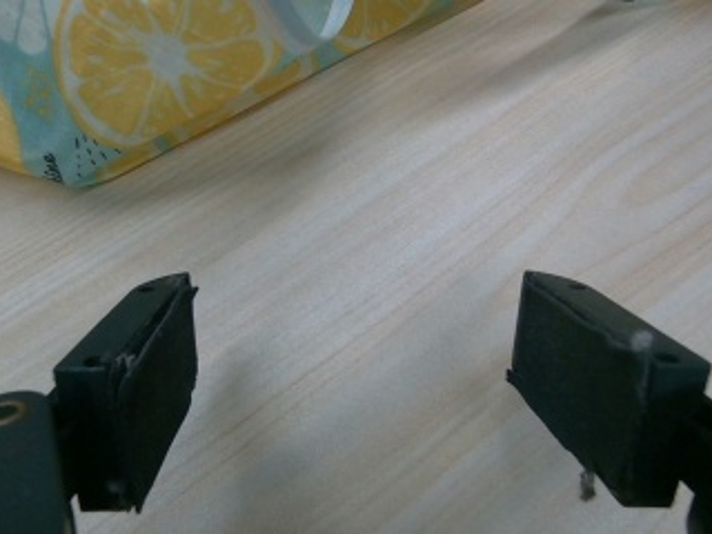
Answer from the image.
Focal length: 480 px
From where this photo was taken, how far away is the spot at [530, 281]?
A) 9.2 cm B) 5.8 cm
A)
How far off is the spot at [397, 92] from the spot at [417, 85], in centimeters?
0.7 cm.
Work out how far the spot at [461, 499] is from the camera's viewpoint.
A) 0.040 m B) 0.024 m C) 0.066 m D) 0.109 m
D)
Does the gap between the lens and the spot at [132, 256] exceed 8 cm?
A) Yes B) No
A)
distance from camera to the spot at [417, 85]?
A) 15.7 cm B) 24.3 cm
A)
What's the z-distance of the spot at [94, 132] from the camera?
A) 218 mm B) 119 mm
B)
